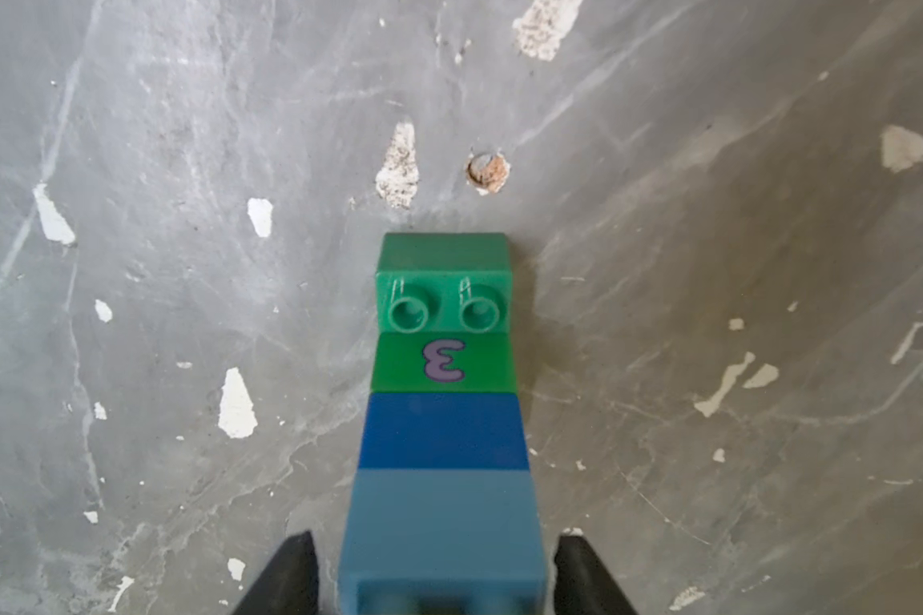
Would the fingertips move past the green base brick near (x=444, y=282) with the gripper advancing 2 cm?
No.
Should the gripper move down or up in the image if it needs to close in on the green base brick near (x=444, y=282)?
up
